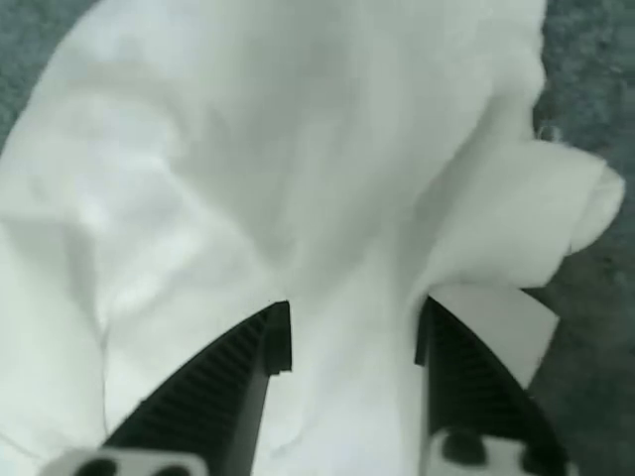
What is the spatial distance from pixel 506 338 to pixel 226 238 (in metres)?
0.101

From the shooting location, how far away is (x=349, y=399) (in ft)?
0.534

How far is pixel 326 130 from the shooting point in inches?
5.87

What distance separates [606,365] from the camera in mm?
159

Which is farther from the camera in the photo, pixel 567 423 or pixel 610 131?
pixel 567 423

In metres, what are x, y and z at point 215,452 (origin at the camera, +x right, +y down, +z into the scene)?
(-0.019, 0.040, 0.085)

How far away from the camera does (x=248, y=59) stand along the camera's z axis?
0.150m

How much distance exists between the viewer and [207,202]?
15.6 cm

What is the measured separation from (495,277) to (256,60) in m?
0.106

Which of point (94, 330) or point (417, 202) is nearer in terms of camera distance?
point (417, 202)

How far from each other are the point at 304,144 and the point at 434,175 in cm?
4.5

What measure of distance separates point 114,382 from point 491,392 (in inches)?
5.58

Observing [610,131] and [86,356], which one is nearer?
[610,131]

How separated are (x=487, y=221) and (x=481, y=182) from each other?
12 millimetres

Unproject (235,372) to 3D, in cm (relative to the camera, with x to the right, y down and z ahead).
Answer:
(-1.9, 3.2, 10.7)

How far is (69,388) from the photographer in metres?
0.178

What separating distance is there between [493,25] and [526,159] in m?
0.042

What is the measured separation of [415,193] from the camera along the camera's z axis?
149 mm

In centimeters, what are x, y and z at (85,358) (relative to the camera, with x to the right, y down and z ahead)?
(-8.9, 4.7, 17.5)

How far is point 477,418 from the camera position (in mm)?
87

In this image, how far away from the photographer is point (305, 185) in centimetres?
15.4
